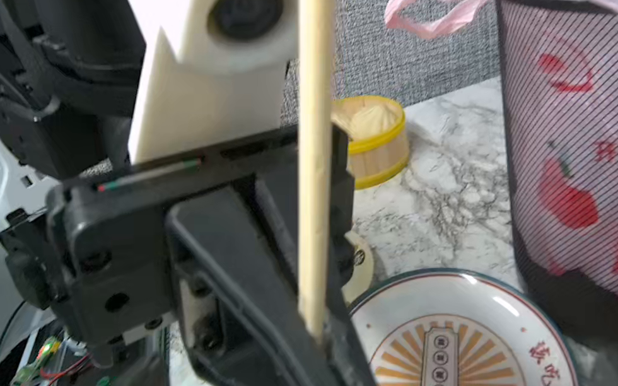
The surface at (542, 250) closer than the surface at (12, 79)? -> No.
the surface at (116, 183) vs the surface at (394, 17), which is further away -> The surface at (394, 17).
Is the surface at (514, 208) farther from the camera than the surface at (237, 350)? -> Yes.
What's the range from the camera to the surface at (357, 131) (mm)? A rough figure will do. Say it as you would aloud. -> Six hundred six millimetres.
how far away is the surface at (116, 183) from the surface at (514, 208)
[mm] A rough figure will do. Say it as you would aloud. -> Three hundred twenty-five millimetres.
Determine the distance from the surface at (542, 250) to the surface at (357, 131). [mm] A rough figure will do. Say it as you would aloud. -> Three hundred thirty millimetres.
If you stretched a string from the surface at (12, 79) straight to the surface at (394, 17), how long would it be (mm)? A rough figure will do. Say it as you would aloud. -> Two hundred forty-five millimetres.
